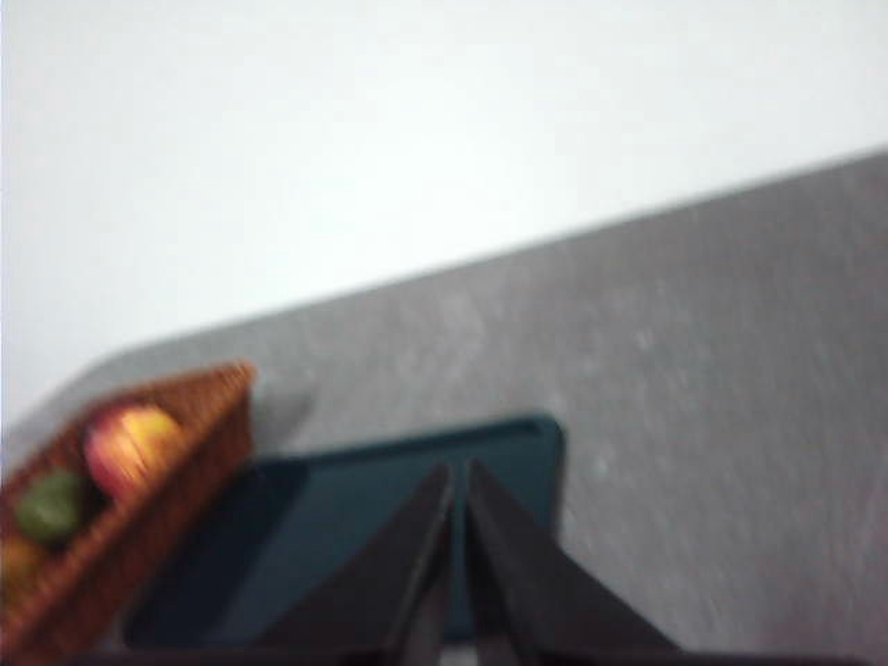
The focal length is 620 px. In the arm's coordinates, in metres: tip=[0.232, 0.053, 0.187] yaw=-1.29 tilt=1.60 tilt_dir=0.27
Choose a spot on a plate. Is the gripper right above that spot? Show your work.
Plate: pixel (346, 514)
Where the gripper would land: below the image
Gap right in the image: about -0.133 m
Gap up in the image: about 0.239 m
Image right, in the arm's axes = (cos(yaw), sin(yaw)) = (cos(-1.29), sin(-1.29)) = (0.277, -0.961)
Image up, in the arm's axes = (-sin(yaw), cos(yaw)) = (0.961, 0.277)
Move = gap right * image right + gap up * image up = -0.133 * (0.277, -0.961) + 0.239 * (0.961, 0.277) = (0.193, 0.194) m
Target = tip + move = (0.232, 0.053) + (0.193, 0.194) = (0.425, 0.247) m
Distance to move = sqrt(0.193^2 + 0.194^2) = 0.274 m
Lined up (within 0.02 m)? 0.274 >= 0.02, so no
